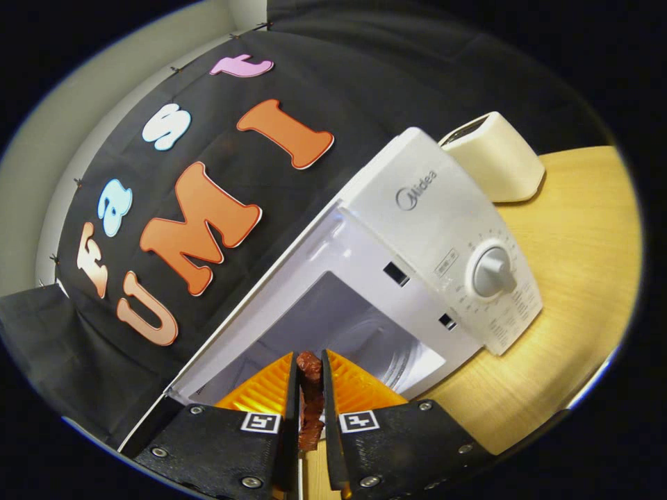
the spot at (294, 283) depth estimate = 159mm
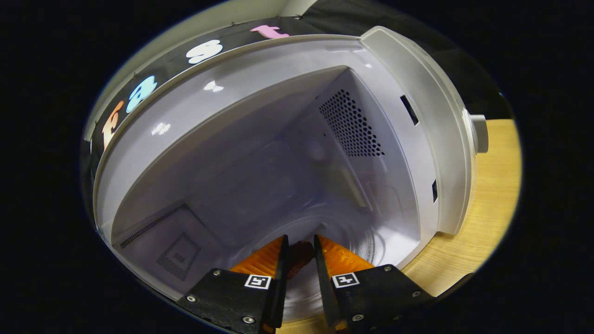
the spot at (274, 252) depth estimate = 100mm
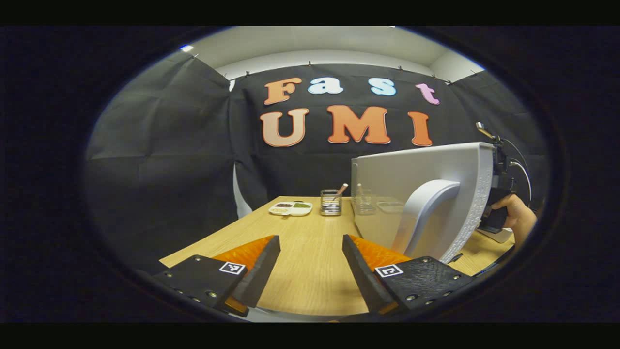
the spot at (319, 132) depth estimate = 903mm
